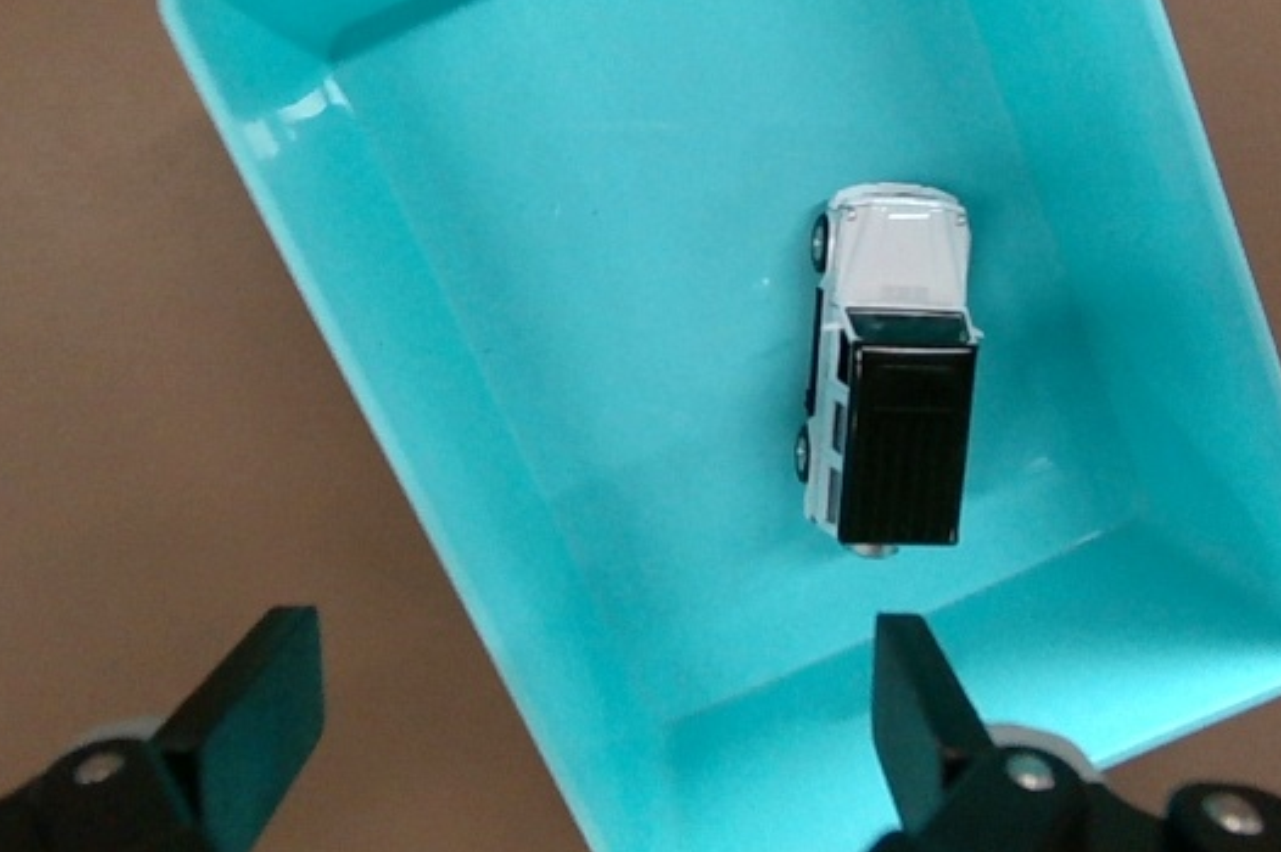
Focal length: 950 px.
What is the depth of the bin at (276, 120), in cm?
26.4
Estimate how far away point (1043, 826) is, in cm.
9.6
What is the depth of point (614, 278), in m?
0.354
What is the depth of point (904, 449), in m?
0.315
